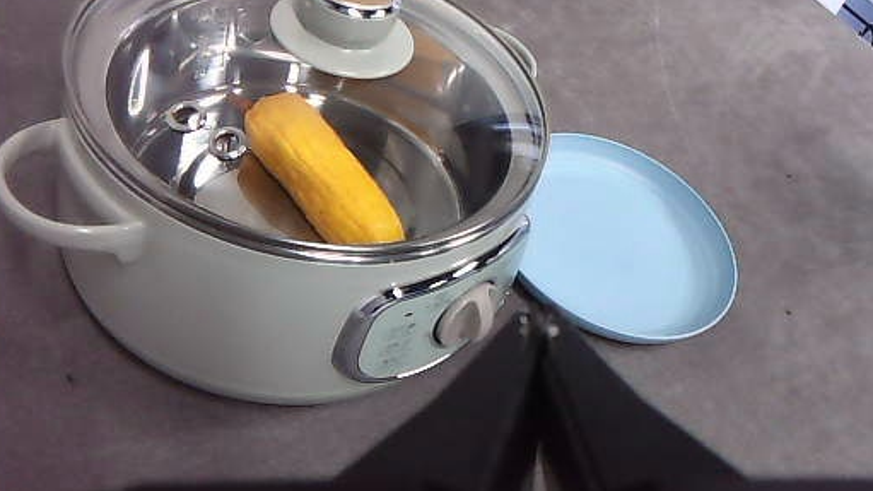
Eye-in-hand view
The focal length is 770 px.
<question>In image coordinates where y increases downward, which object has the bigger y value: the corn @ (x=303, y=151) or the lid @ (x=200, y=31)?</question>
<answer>the corn</answer>
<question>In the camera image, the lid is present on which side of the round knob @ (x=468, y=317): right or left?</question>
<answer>left</answer>
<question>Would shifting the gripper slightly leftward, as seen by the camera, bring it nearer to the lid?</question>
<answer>yes</answer>
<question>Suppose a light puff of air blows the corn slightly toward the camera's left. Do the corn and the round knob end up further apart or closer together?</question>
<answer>further apart</answer>
